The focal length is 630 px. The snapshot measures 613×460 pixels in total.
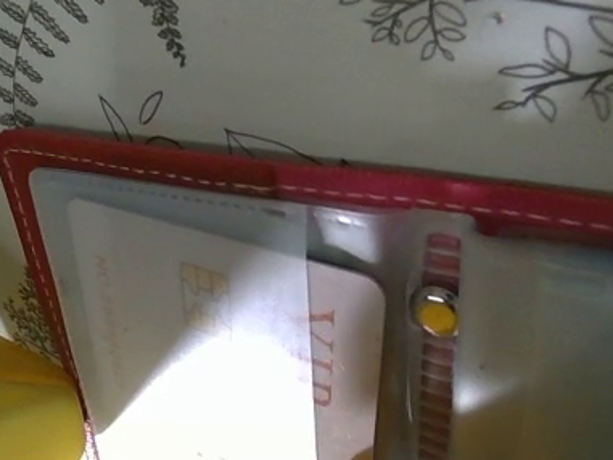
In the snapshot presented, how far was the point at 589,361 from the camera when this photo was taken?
0.067 meters

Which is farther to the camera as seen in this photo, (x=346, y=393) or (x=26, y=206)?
(x=26, y=206)

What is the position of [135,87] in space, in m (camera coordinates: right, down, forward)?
(-0.025, -0.021, 0.092)

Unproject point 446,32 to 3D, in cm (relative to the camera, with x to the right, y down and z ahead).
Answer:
(1.4, -2.0, 6.7)

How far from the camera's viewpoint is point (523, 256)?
0.067 metres

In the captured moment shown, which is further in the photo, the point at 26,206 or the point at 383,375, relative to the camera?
the point at 26,206

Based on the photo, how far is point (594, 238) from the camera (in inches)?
2.58

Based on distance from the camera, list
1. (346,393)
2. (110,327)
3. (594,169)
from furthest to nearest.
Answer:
1. (110,327)
2. (346,393)
3. (594,169)

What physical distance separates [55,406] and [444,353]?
79mm

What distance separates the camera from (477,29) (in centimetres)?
6.6

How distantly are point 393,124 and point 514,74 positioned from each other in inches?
0.56

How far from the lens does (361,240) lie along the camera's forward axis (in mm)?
78

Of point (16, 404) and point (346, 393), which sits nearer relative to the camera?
point (346, 393)

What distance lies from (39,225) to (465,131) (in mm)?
78

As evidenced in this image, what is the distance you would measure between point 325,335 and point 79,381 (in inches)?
2.47

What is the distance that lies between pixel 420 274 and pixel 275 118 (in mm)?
27

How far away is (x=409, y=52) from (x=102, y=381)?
0.084m

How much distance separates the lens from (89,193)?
0.323ft

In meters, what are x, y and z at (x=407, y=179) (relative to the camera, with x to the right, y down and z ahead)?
(0.012, -0.006, 0.074)

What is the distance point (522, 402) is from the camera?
72mm

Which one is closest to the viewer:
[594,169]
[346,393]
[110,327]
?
[594,169]

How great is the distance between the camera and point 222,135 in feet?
0.286

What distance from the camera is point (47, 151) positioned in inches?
4.07
